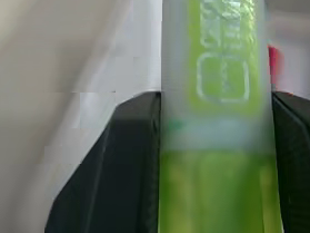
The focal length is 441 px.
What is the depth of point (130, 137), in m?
0.073
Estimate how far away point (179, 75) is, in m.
0.093
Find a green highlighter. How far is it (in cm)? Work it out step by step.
Position in the image: (214, 98)
Opposite edges: (162, 106), (271, 106)
Apparent size = 271 - 162 = 109 px
Real size ≈ 2.3 cm
Distance from the camera = focal length · real size / apparent size = 441 · 2.3 / 109 = 9.3 cm
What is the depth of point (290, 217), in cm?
7.8
